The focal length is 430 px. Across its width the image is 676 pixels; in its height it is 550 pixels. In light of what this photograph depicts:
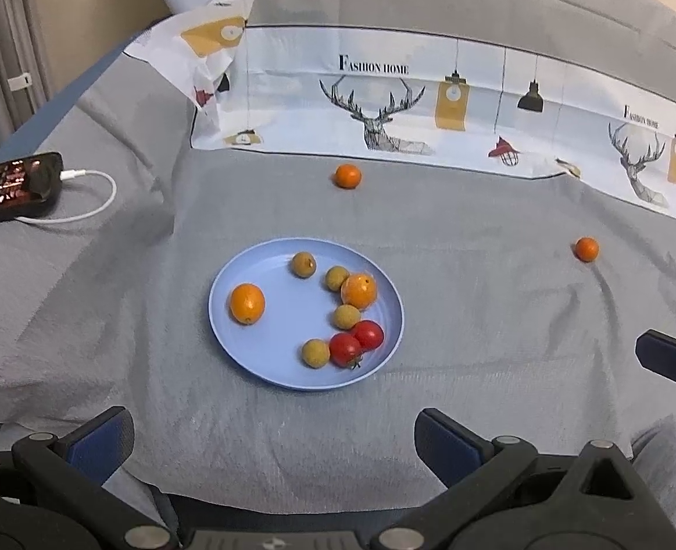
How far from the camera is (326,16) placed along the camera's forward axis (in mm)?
651

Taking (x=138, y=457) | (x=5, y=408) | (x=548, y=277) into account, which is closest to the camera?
(x=5, y=408)

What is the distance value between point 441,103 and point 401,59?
0.367 feet

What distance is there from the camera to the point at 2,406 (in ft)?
0.683

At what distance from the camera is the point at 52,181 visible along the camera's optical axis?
0.292 m

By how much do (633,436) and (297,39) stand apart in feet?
2.488

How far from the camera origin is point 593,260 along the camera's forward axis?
1.897 feet

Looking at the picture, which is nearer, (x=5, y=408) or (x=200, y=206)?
(x=5, y=408)

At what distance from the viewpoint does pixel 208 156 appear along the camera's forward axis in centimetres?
62.6

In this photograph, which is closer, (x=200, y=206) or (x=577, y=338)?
(x=577, y=338)

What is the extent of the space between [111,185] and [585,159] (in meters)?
0.850

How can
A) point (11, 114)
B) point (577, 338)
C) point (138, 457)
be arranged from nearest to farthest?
point (138, 457) < point (577, 338) < point (11, 114)

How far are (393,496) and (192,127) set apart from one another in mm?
550

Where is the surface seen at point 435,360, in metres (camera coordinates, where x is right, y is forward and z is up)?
(0.100, 0.426, -0.085)

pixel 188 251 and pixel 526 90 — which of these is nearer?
pixel 188 251

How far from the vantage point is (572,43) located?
26.11 inches

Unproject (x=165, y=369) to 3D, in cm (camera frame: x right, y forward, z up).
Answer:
(-16.0, 37.5, -8.7)

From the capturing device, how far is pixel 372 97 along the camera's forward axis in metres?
0.745

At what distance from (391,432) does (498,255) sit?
0.303 meters

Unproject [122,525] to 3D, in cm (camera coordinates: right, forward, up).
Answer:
(-3.4, 5.5, -4.1)

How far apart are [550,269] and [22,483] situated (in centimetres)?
60.9

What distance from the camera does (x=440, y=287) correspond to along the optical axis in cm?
50.1

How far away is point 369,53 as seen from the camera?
2.279 ft
